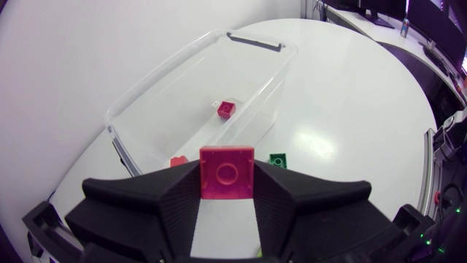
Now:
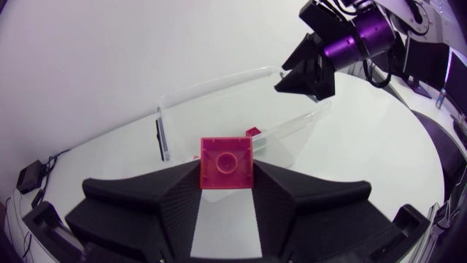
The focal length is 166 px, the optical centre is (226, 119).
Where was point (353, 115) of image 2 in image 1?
[317, 56]
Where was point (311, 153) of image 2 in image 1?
[285, 106]
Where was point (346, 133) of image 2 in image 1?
[316, 76]
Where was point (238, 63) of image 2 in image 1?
[183, 37]
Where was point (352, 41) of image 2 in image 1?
out of view
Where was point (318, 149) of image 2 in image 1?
[291, 100]
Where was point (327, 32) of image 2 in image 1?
moved
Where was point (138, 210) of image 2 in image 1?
on the gripper
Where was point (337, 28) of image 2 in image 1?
moved
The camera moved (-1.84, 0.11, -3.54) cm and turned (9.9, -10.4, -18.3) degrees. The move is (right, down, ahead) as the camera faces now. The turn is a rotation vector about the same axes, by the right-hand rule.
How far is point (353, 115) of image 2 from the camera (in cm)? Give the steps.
In image 1: (317, 56)
Lens distortion: too large to triangulate
Depth ≈ 47.0 cm
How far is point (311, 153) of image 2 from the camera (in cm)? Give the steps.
In image 1: (285, 106)
Lens distortion: too large to triangulate
Depth ≈ 37.9 cm
